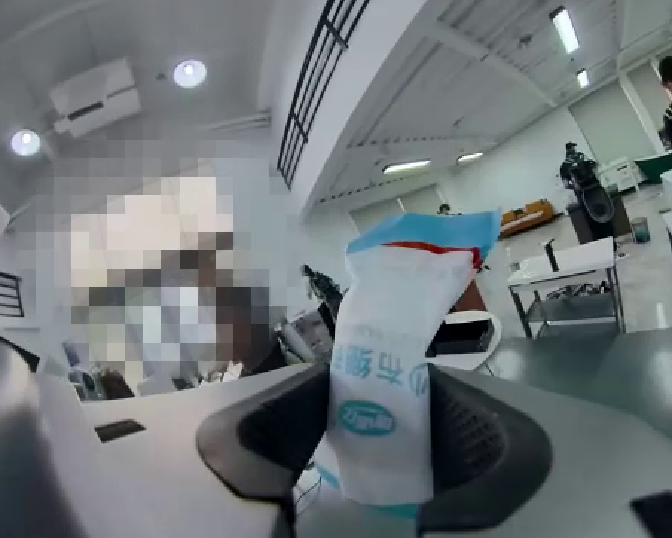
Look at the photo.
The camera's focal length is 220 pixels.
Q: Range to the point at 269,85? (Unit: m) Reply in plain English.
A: From the lens, the point at 269,85 is about 3.79 m away.
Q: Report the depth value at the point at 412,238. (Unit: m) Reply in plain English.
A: The point at 412,238 appears at a camera distance of 0.10 m.
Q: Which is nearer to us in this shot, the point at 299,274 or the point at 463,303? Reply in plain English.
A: Between the point at 299,274 and the point at 463,303, the one that comes first in depth is the point at 463,303.
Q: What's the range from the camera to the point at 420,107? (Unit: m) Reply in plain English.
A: The range from the camera to the point at 420,107 is 2.71 m.
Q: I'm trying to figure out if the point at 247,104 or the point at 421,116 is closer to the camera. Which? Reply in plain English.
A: Comparing how far the point at 247,104 and the point at 421,116 are from the camera, the nearer is the point at 421,116.
